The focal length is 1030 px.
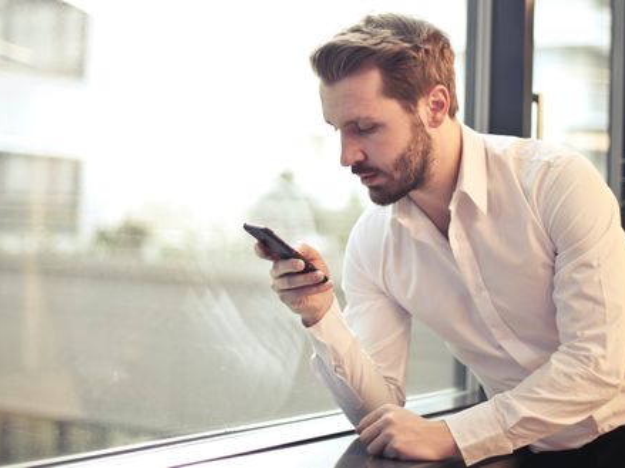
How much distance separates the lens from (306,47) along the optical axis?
2.48 m

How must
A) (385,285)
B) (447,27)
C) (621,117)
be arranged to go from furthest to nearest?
1. (621,117)
2. (447,27)
3. (385,285)

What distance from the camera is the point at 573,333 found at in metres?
1.72

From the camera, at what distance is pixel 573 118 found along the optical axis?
11.2 feet

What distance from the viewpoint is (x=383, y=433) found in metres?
1.78

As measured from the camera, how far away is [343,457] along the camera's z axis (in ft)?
6.31

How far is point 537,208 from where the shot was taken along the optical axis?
1.82 m

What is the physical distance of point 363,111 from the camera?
5.71 feet

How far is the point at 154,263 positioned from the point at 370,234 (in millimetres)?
444

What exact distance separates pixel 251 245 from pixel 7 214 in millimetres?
672

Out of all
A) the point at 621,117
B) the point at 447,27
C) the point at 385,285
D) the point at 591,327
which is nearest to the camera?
the point at 591,327

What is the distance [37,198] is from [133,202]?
23cm

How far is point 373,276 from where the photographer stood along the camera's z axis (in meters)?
2.00

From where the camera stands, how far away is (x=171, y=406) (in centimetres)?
214

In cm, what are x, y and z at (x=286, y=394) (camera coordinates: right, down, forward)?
(-6, 39, 247)

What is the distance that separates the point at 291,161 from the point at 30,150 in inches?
29.9

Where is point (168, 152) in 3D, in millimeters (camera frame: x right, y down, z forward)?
(-294, -166, 2107)

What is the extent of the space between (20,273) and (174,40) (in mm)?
604

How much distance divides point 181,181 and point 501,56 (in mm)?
1245

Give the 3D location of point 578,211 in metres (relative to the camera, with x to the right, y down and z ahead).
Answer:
(0.45, -0.04, 1.74)

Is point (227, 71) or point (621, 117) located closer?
point (227, 71)

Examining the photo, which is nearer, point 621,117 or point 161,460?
point 161,460
